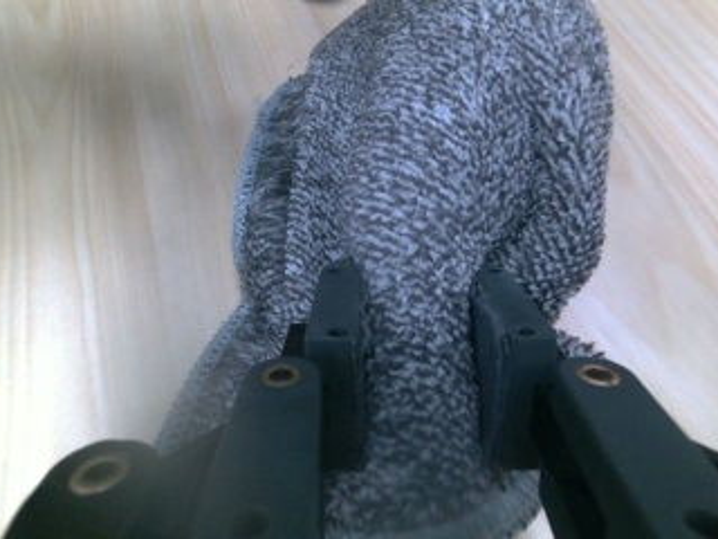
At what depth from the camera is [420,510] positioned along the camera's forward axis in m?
0.078

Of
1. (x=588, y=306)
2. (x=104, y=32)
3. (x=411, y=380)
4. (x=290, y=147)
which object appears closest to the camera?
(x=411, y=380)

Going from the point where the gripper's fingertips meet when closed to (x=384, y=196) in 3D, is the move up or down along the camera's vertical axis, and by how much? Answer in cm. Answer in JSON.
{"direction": "up", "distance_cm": 2.2}

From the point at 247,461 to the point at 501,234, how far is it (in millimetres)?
61

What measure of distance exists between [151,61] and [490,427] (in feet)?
0.688

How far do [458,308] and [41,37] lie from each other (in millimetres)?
256

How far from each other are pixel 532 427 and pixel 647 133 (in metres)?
0.130

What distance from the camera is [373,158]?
9.2cm

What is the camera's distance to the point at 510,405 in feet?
0.240

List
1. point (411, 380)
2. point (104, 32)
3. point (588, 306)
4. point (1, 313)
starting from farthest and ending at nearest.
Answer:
point (104, 32) > point (1, 313) > point (588, 306) > point (411, 380)

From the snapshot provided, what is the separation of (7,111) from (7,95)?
0.036 ft

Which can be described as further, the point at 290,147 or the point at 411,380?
the point at 290,147

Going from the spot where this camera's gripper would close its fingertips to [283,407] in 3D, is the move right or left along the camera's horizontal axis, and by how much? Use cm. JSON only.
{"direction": "left", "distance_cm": 2.0}

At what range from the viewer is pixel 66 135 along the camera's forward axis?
0.201 meters

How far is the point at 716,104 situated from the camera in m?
0.160

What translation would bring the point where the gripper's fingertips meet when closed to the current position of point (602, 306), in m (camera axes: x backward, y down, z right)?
(-0.024, 0.002, 0.058)

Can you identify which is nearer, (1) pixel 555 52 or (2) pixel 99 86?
(1) pixel 555 52

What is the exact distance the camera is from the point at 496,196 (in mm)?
88

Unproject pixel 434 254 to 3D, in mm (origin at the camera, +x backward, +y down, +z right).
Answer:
(-85, -3, 13)

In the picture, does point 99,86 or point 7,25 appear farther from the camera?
point 7,25

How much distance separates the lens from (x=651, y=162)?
0.154 m

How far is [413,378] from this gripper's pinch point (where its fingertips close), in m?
0.033

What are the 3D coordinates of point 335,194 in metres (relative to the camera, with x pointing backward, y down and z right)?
(-0.098, -0.015, -0.005)

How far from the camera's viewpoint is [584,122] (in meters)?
0.089

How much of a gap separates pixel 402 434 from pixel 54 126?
8.01 inches

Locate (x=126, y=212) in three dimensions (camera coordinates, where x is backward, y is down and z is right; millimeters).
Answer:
(-178, -21, -84)

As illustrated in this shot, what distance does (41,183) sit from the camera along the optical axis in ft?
0.627
